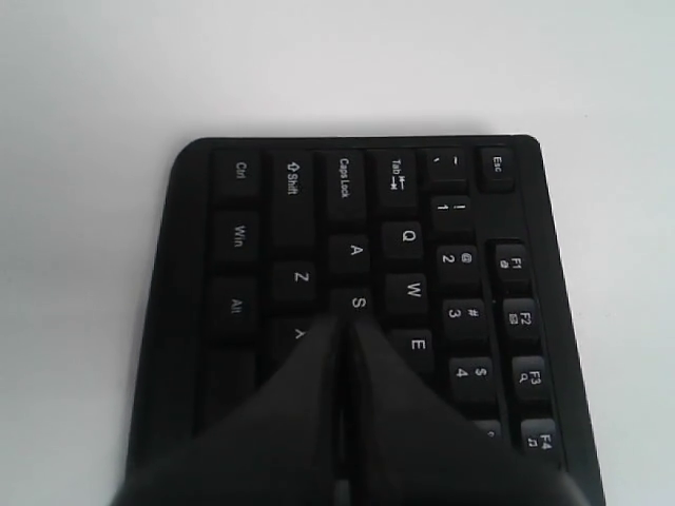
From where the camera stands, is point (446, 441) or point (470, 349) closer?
point (446, 441)

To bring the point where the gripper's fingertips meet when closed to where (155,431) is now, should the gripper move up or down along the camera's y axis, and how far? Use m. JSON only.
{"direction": "down", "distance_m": 0.028}

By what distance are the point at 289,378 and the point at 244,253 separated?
3.78 inches

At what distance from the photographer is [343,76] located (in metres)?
0.225

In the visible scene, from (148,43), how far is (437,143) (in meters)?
0.128

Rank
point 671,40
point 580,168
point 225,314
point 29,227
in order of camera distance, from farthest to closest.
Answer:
1. point 671,40
2. point 580,168
3. point 29,227
4. point 225,314

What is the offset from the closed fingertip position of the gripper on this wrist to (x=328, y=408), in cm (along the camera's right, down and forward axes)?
(-0.3, -0.7, -4.3)

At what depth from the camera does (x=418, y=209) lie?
187 mm

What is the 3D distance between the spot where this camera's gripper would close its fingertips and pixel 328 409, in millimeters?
44

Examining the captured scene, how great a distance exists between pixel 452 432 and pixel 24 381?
0.527ft

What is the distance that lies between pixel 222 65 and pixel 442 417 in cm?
18.8

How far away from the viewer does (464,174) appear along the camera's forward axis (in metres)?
0.190

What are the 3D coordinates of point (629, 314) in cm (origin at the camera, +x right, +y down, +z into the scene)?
(11.2, 3.2, 20.2)

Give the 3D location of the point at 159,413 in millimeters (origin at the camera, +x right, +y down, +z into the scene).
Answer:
(-55, 56, 162)

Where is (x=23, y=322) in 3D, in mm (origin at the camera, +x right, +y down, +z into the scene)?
(-107, 31, 180)

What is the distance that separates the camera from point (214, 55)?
222 millimetres

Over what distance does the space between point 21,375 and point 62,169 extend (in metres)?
0.076

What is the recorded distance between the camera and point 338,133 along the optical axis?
0.708 feet

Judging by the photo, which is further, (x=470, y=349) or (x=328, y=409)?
(x=470, y=349)

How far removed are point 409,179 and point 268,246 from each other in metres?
0.056

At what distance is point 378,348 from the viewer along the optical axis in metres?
0.097

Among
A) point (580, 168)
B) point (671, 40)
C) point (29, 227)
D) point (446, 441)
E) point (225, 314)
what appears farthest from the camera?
point (671, 40)

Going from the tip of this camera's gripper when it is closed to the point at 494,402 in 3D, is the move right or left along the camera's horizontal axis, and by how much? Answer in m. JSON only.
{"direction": "right", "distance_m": 0.048}

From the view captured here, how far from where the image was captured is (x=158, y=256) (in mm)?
182

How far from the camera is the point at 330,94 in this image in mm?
222

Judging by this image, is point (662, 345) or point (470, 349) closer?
point (470, 349)

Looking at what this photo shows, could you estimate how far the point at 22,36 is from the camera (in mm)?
217
